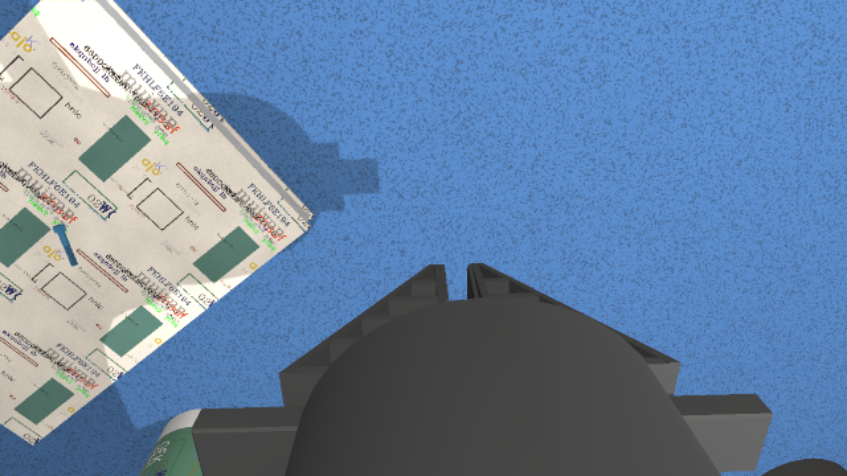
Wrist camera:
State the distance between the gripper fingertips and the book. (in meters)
About 0.178 meters
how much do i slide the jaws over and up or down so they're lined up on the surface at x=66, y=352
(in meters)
Left 0.191 meters, then down 0.090 meters
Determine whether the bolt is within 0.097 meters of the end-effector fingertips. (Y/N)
N
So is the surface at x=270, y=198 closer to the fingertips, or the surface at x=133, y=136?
The surface at x=270, y=198
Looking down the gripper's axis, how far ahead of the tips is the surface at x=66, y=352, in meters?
About 0.095 meters
